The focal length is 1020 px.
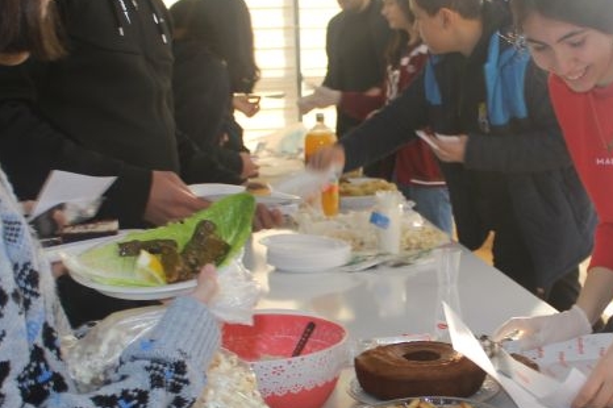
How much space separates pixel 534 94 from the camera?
124 inches

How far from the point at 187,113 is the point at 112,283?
2438 mm

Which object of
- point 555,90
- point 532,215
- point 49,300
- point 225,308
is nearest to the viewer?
point 49,300

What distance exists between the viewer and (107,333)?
1360 millimetres

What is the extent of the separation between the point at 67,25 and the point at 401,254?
101cm

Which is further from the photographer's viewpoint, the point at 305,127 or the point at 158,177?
the point at 305,127

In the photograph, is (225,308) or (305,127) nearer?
(225,308)

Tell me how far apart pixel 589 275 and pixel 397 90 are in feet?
8.95

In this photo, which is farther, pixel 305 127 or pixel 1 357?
pixel 305 127

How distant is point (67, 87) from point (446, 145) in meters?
1.15

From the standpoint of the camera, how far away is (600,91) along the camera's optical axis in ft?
6.58

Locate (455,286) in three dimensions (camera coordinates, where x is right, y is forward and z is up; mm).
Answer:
(328, 2228, -180)

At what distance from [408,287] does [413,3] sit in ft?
4.01

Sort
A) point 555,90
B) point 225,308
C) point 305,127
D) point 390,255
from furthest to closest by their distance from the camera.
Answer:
point 305,127, point 390,255, point 555,90, point 225,308

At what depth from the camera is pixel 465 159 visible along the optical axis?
10.2ft

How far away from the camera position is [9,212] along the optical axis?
37.9 inches

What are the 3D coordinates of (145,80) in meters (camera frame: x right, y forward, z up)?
(-0.40, 2.67, 0.31)

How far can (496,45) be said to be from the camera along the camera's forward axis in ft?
10.7

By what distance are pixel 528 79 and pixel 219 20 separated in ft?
5.98

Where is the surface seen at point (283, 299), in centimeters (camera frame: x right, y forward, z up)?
(-5, 244, -23)

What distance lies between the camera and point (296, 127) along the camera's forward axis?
236 inches

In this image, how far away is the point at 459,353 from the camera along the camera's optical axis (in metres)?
1.66

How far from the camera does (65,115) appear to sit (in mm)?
2577
